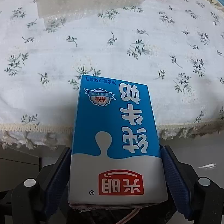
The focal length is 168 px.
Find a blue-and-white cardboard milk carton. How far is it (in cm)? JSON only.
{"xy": [115, 138], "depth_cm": 11.5}
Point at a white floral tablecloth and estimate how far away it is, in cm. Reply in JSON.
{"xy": [91, 45], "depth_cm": 25.3}
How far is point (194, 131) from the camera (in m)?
0.271
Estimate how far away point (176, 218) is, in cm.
90.9
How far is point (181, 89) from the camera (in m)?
0.248
